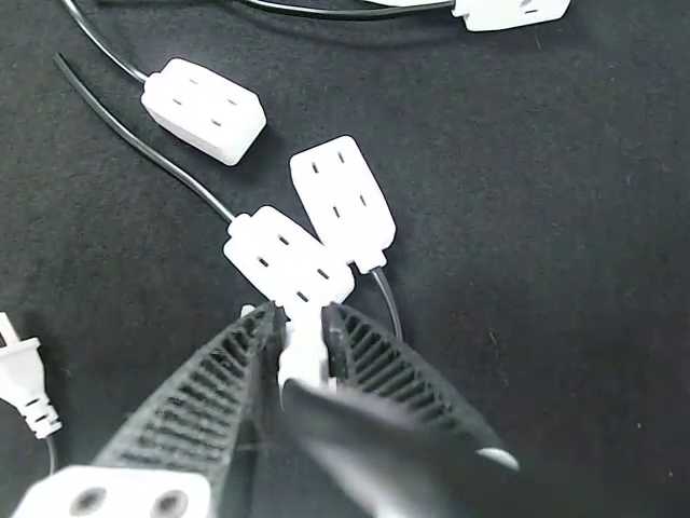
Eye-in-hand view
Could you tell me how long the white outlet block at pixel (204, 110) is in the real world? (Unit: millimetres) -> 55
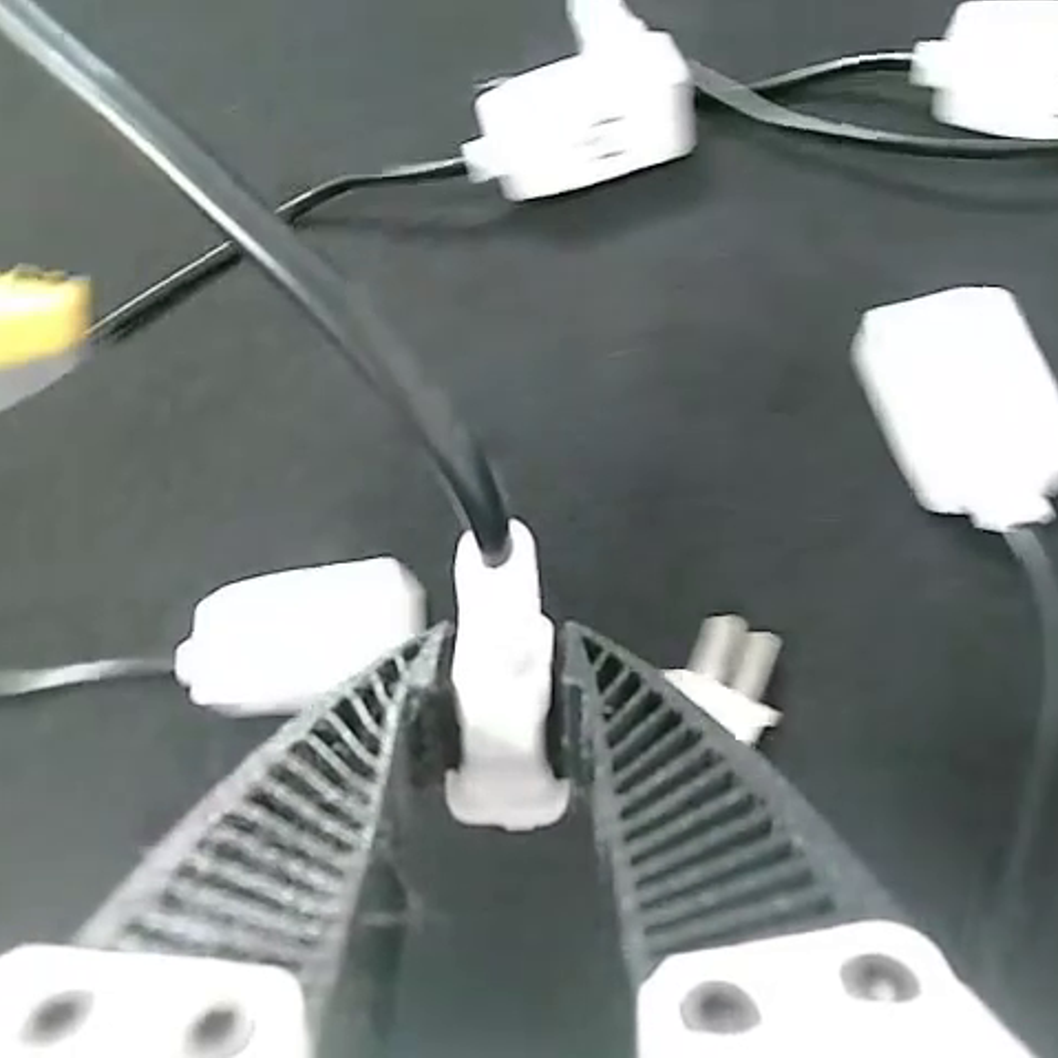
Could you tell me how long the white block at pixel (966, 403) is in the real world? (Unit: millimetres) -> 61
